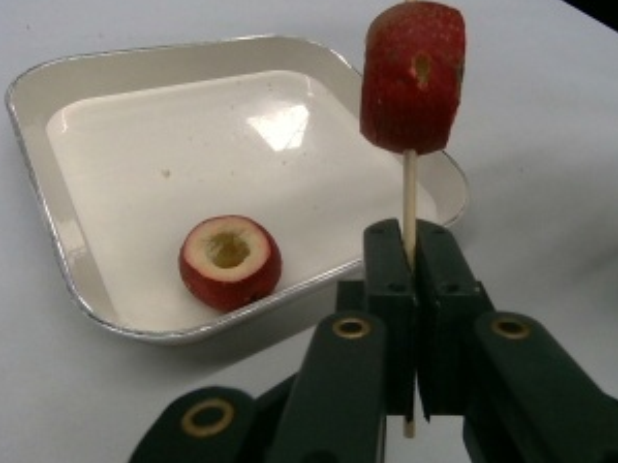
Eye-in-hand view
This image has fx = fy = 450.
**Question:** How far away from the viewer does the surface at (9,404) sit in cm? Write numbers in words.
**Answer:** thirteen centimetres

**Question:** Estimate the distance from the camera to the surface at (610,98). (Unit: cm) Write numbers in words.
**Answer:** thirty centimetres

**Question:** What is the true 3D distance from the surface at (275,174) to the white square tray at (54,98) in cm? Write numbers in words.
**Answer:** ten centimetres

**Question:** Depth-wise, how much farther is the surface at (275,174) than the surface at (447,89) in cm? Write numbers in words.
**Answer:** twelve centimetres

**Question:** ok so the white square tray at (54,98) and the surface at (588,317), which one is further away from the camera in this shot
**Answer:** the white square tray at (54,98)

